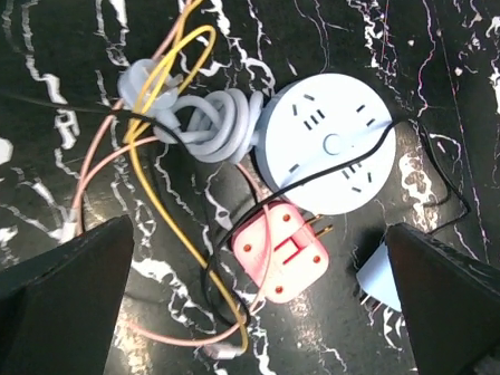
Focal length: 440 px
Please determine whether the white power strip @ (327, 119) exceeds 0.4 m in straight-line distance from the gripper's fingertips. -> no
For the pale blue plug @ (374, 277) to reach the location of the white power strip @ (327, 119), what distances along the camera's left/right, up/down and forward/back are needed? Use metres. -> left by 0.038 m, up by 0.115 m, back by 0.019 m
